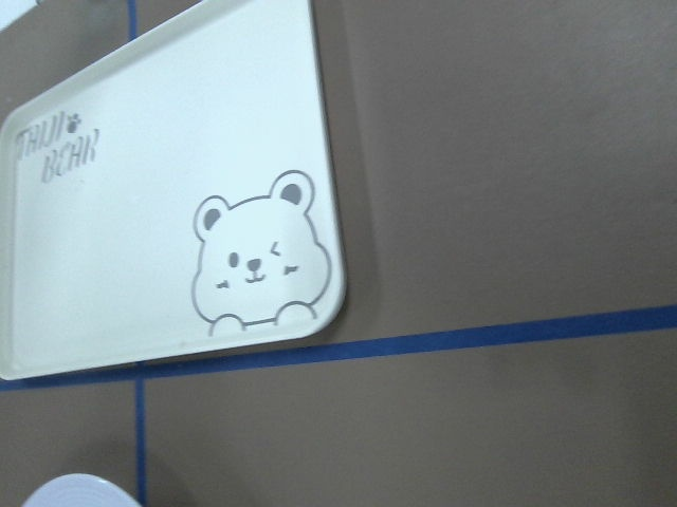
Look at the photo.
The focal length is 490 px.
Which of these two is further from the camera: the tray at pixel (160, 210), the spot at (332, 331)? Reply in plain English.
Checking the tray at pixel (160, 210) against the spot at (332, 331), the farther from the camera turns out to be the tray at pixel (160, 210).
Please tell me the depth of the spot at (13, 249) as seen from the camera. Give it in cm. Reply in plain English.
Measured from the camera, the spot at (13, 249) is 48.6 cm away.
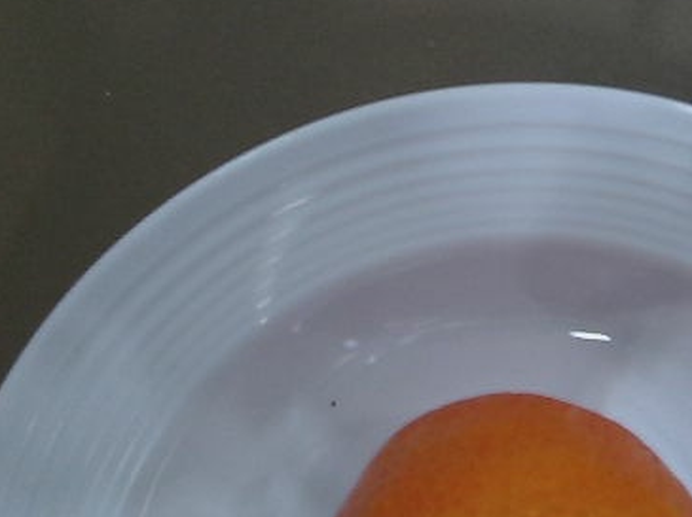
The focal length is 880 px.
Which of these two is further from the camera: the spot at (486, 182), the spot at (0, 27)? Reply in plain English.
Checking the spot at (486, 182) against the spot at (0, 27), the farther from the camera turns out to be the spot at (0, 27).
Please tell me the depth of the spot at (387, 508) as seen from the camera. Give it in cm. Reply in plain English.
Measured from the camera, the spot at (387, 508) is 14.3 cm away.
